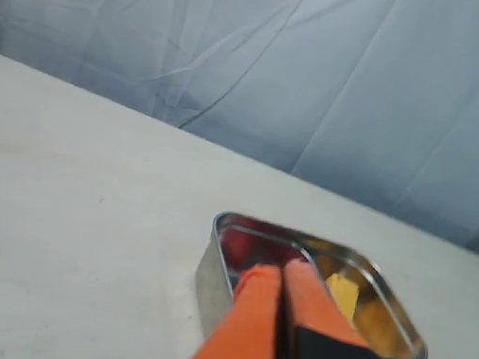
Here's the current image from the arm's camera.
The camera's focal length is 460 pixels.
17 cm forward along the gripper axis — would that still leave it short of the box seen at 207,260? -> yes
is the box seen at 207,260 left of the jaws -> yes
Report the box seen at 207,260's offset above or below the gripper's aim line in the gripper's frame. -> 15.2 cm down
